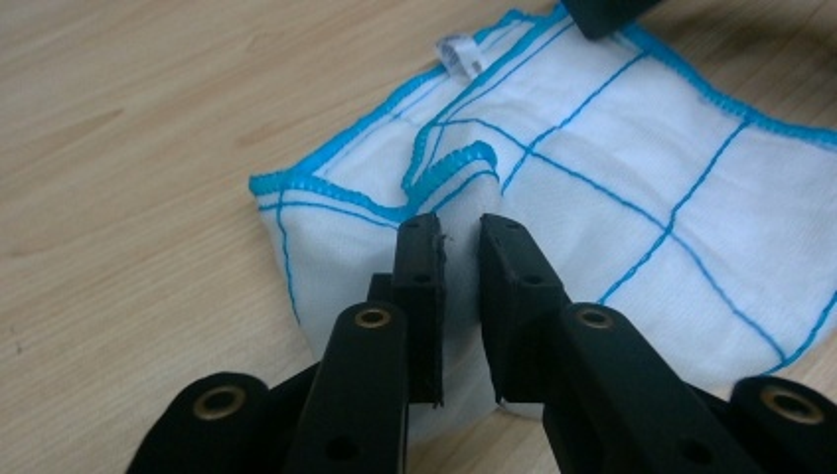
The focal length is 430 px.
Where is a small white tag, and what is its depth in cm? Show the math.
Pixel: (456, 50)
Endpoints: (450, 36), (471, 79)
Size in the image = √((471 - 450)² + (79 - 36)²) = 48 px
True size ≈ 2.1 cm
Depth = focal length · true size / size in the image = 430 · 2.1 / 48 = 18.8 cm
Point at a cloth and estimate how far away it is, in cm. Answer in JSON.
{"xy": [670, 192], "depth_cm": 15.0}
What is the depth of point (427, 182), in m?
0.14
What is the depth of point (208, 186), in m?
0.17
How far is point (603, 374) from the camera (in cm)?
5.9
